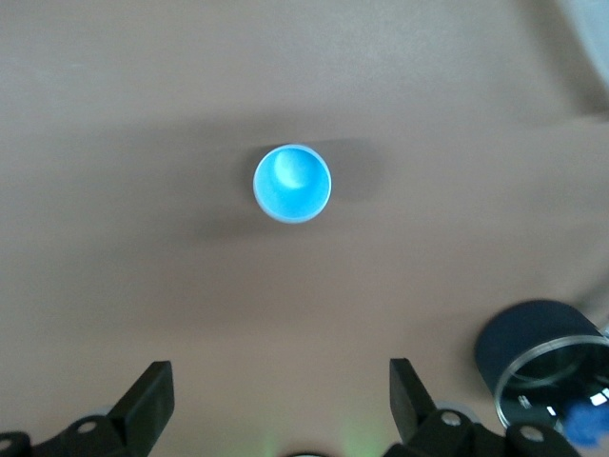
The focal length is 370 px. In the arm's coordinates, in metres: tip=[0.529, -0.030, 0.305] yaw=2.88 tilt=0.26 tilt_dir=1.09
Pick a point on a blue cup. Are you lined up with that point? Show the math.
Blue cup: pixel (292, 180)
Where the gripper would land: (308, 193)
Gap right in the image ~ -0.020 m
Gap up in the image ~ 0.010 m
Image right, in the arm's axes = (cos(yaw), sin(yaw)) = (cos(2.88), sin(2.88)) = (-0.966, 0.259)
Image up, in the arm's axes = (-sin(yaw), cos(yaw)) = (-0.259, -0.966)
Move = gap right * image right + gap up * image up = -0.020 * (-0.966, 0.259) + 0.010 * (-0.259, -0.966) = (0.017, -0.015) m
New position = tip + move = (0.529, -0.030) + (0.017, -0.015) = (0.546, -0.045) m
Length of the move = sqrt(0.017**2 + (-0.015)**2) = 0.023 m
Lined up (within 0.02 m)? 0.023 >= 0.02, so no
